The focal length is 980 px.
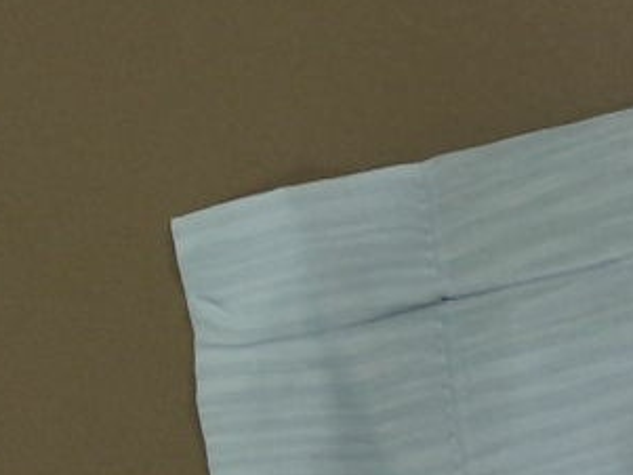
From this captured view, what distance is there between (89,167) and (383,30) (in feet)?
0.211

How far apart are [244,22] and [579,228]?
7.8 centimetres

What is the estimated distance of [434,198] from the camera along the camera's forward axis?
19.4 centimetres

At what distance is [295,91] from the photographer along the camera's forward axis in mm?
194

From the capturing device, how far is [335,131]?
19.4cm

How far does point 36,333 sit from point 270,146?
0.059 m

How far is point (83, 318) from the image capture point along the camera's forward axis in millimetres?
193

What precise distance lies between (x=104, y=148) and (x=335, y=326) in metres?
0.058

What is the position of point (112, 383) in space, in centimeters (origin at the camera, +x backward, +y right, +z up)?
(-19.2, -4.0, -2.9)

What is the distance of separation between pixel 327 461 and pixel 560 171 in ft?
0.241

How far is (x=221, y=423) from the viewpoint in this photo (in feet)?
0.630

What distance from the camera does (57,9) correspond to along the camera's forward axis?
194 millimetres

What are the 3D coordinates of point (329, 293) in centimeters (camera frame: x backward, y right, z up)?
(-19.3, 0.2, -1.1)

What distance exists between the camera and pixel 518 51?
0.640 ft

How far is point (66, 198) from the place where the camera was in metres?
0.193

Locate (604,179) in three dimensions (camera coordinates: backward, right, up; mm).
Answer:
(-194, 57, 11)

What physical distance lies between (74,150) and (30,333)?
0.122 ft

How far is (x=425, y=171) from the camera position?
0.194 metres
